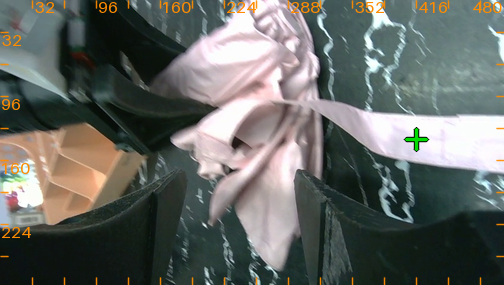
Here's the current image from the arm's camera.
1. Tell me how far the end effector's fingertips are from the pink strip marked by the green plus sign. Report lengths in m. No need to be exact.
0.11
